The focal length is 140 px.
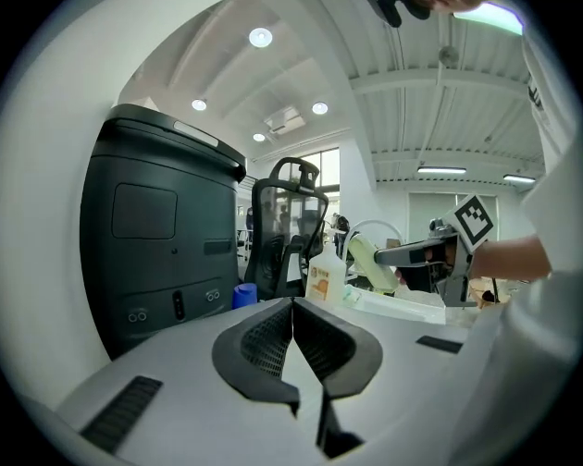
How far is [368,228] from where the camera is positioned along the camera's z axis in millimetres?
4422

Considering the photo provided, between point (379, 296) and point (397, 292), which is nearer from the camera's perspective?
point (379, 296)

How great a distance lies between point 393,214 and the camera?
157.93 inches

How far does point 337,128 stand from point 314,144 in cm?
121.9

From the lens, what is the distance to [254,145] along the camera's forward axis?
5.976m

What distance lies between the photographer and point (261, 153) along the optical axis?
619.8cm

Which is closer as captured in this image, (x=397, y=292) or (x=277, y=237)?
(x=277, y=237)

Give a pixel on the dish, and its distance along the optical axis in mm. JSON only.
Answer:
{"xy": [371, 263], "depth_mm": 229}

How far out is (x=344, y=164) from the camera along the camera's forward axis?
474.6cm

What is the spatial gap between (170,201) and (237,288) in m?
0.286

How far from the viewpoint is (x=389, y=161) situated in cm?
253.1

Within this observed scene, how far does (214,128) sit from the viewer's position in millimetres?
4494

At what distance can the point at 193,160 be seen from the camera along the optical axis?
333mm

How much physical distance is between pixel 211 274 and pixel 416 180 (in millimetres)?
5652

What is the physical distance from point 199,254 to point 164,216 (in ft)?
0.488

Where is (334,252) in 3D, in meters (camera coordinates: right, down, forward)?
(0.125, 0.058, 0.397)

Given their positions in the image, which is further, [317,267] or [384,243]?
[384,243]

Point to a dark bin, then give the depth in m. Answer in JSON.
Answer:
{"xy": [160, 254], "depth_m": 0.276}

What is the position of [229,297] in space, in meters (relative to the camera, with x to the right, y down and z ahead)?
(-0.234, 0.246, 0.483)
